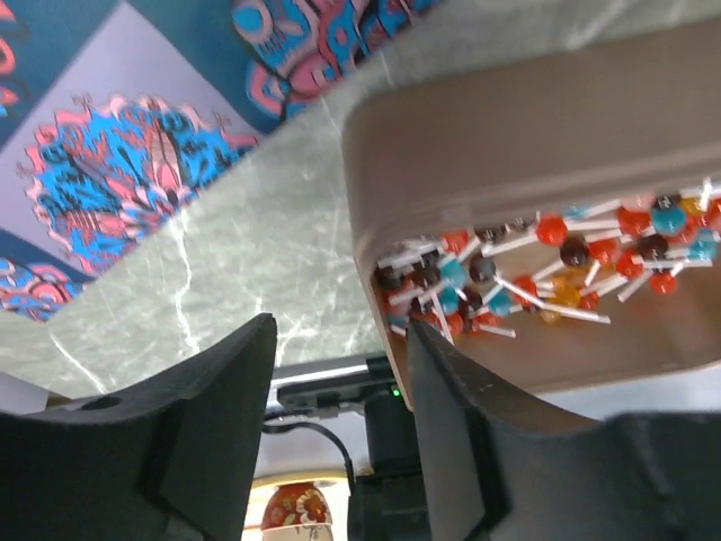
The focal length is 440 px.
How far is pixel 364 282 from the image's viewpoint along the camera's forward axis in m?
0.13

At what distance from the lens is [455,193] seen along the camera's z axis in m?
0.12

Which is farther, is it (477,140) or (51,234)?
(51,234)

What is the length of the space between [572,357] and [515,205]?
0.648 feet

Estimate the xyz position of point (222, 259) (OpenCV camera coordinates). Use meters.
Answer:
(-0.067, -0.007, 0.215)

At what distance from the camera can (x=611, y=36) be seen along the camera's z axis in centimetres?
13.7

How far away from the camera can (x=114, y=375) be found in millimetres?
324

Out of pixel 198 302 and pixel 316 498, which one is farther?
pixel 316 498

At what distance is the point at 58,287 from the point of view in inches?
8.29

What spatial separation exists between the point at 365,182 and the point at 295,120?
0.128ft

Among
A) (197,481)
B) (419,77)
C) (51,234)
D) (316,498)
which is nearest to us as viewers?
(197,481)

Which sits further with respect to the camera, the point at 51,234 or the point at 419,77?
the point at 51,234

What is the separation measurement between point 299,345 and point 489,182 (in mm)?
220

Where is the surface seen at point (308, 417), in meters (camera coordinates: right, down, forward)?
(-0.048, 0.137, 0.418)

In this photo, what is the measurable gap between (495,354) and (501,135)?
0.597 ft

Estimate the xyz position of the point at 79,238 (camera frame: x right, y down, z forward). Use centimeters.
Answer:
(-11.7, -1.5, 18.3)

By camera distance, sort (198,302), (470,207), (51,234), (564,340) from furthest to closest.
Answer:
(564,340)
(198,302)
(51,234)
(470,207)

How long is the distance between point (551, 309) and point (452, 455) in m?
0.21

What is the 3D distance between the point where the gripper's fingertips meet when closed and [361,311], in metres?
0.13

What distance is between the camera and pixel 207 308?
0.25 metres

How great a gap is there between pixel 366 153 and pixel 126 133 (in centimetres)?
8.0

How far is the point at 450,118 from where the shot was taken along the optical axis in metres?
0.13

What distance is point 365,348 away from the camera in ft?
1.07

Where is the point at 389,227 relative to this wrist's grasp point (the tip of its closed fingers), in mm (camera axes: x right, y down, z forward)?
(14, -30, -30)

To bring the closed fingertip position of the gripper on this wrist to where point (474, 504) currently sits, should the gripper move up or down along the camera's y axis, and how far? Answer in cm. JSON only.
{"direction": "down", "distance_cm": 1.7}

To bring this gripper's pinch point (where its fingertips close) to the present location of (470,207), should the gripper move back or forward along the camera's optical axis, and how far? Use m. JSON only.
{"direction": "back", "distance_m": 0.035}

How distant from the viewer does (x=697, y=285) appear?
0.822 ft
